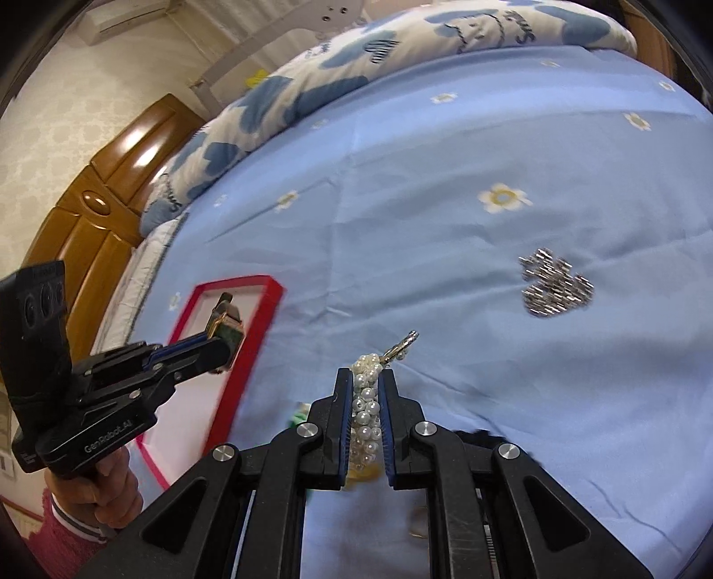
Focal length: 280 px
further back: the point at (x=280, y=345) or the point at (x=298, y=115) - the point at (x=298, y=115)
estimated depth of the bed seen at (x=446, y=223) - 241 millimeters
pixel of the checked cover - checked cover not visible
